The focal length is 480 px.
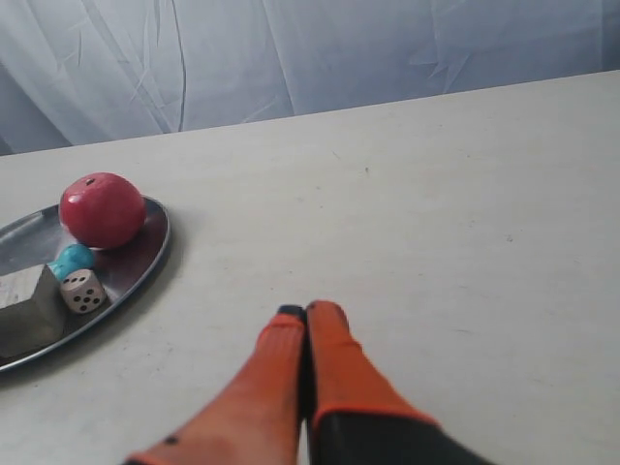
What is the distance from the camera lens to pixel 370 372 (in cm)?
8.5

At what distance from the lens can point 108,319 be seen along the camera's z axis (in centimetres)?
41.3

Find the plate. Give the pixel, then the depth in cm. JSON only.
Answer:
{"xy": [136, 266], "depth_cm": 46.8}

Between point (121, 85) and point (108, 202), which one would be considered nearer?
point (108, 202)

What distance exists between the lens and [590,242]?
36.2 cm

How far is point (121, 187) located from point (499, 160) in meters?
0.385

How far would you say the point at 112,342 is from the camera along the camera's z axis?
39.2 cm

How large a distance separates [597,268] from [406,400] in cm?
17.0

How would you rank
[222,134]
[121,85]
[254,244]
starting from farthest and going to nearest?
[121,85]
[222,134]
[254,244]

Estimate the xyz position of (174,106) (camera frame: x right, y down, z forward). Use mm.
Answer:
(-246, -200, 881)

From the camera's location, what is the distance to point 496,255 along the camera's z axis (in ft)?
1.224

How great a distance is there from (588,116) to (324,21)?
0.409 m

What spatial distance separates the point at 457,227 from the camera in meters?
0.410

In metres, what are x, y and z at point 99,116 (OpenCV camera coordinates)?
(-0.399, -0.187, 0.918)

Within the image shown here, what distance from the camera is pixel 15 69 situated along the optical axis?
34.12 inches

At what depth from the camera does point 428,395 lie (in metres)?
0.291

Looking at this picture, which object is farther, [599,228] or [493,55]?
[493,55]

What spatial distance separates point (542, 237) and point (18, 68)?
0.900 m
